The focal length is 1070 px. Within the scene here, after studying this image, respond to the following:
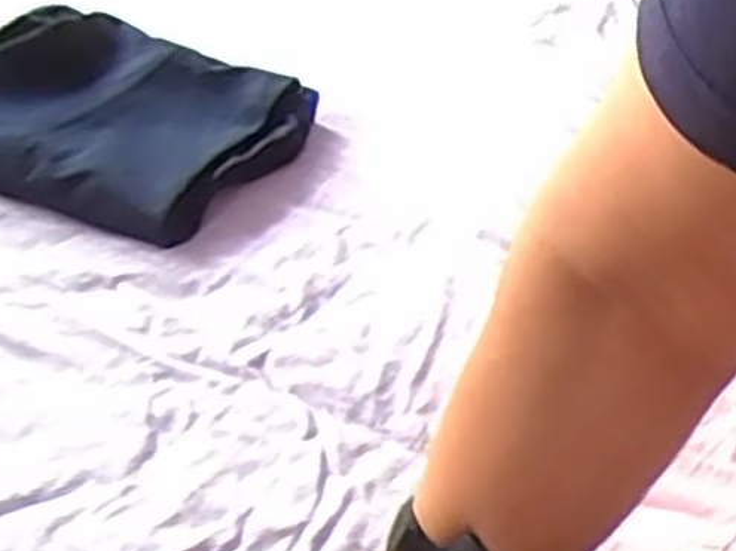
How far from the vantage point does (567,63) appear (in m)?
1.20

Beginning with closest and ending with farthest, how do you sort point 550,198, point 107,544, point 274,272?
1. point 550,198
2. point 107,544
3. point 274,272

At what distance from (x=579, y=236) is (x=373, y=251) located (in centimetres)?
61.5

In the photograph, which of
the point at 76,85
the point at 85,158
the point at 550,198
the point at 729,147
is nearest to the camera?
the point at 729,147

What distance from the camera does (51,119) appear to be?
3.560 feet

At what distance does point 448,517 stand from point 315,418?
0.41 meters

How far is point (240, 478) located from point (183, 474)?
1.57 inches

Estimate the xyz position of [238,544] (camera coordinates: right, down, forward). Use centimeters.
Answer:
(-8.4, 17.5, 69.2)

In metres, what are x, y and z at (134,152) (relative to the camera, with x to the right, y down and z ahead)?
(-0.224, -0.118, 1.047)

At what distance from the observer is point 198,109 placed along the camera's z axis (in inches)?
43.30

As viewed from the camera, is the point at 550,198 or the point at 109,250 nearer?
the point at 550,198

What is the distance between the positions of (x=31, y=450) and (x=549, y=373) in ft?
1.72

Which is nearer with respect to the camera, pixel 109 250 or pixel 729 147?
pixel 729 147

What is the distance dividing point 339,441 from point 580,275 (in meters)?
0.46

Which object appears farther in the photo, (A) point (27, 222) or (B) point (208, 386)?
(A) point (27, 222)

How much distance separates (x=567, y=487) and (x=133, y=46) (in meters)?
0.92

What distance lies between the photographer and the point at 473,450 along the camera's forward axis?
0.37 m

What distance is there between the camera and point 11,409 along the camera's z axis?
2.637 feet

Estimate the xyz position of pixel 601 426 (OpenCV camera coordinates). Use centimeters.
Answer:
(7.7, 5.0, 34.9)

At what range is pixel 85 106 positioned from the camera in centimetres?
109.7

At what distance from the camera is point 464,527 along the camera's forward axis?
38.3 cm

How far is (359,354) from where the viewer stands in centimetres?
83.2

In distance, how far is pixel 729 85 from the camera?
26.4 centimetres
